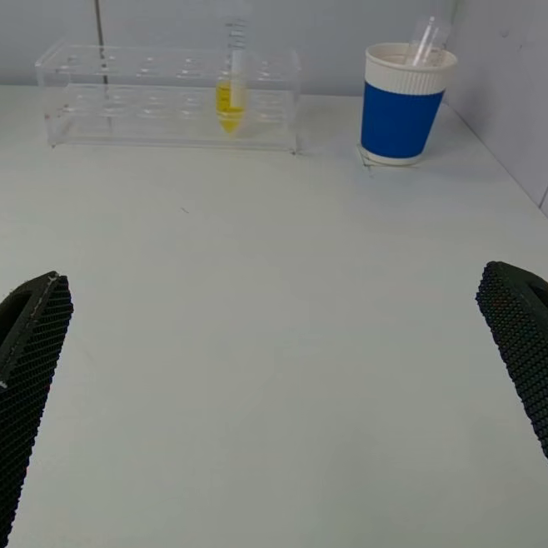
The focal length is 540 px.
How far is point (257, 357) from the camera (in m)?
0.30
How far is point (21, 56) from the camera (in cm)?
64.3
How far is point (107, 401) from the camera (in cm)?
27.6
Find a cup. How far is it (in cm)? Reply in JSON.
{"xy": [405, 86], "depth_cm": 45.0}
